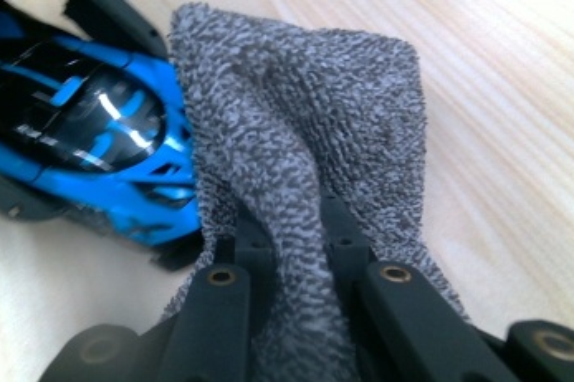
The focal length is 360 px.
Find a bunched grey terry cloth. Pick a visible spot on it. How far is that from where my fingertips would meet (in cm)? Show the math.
Where the fingertips would meet: at (282, 219), depth ≈ 11.2 cm
Bunched grey terry cloth: at (301, 124), depth ≈ 9.4 cm
Forward = object depth - fingertip depth = 9.4 - 11.2 = -1.8 cm
Right of the fingertips ≈ 0.4 cm
Down from the fingertips ≈ -2.6 cm
Distance = √(forward² + right² + down²) = √((-1.8)² + 0.4² + (-2.6)²) = 3.2 cm
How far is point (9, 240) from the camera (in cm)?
13.4
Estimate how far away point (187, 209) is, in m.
0.09
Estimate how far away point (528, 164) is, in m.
0.13
